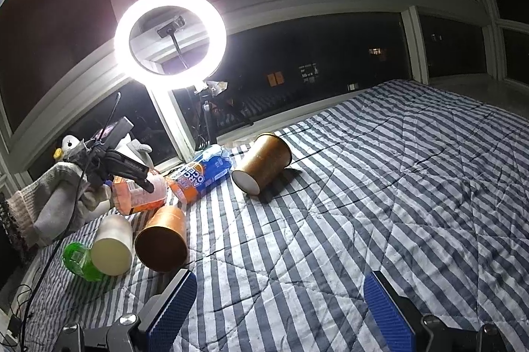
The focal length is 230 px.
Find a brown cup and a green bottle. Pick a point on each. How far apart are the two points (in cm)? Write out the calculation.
Brown cup: pixel (268, 156), depth ≈ 35.3 cm
Green bottle: pixel (85, 269), depth ≈ 28.9 cm
Offset in the image plane ≈ 37.5 cm
Depth offset = 35.3 - 28.9 = 6.4 cm
Total distance = sqrt(offset in the image plane^2 + depth offset^2) = sqrt(37.5^2 + 6.4^2) = 38.0 cm
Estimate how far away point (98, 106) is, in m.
0.505
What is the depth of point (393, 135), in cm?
38.8
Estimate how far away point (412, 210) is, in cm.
24.4
